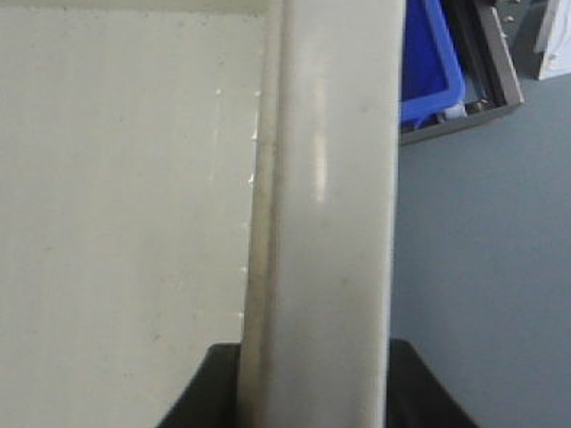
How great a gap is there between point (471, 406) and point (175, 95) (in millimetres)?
1028

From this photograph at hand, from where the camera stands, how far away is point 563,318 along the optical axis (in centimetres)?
110.6

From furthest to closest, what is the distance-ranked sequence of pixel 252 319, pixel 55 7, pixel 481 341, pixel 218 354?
pixel 481 341
pixel 55 7
pixel 218 354
pixel 252 319

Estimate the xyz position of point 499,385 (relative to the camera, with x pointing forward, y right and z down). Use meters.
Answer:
(1.127, 0.334, 0.268)

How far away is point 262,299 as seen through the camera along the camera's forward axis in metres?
0.087

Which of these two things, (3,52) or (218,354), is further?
(3,52)

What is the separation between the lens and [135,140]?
0.300m

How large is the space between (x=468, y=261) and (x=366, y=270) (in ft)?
3.593

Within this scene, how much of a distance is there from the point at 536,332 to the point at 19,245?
96.1 centimetres

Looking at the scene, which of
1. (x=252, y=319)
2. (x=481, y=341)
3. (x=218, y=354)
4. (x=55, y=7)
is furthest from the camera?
(x=481, y=341)

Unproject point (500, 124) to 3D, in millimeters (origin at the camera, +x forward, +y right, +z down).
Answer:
(1132, 341, -143)

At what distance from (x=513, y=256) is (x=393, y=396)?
41.79 inches

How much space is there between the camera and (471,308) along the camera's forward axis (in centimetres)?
114.5

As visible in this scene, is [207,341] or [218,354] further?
[207,341]

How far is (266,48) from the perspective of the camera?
0.091m

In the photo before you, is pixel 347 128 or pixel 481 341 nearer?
pixel 347 128

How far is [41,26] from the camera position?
0.975 ft

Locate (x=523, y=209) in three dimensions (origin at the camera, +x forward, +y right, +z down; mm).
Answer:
(1118, 372, -7)

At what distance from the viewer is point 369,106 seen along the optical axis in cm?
8.9

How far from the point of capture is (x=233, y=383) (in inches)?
4.10

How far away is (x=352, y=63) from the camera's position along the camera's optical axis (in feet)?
0.294
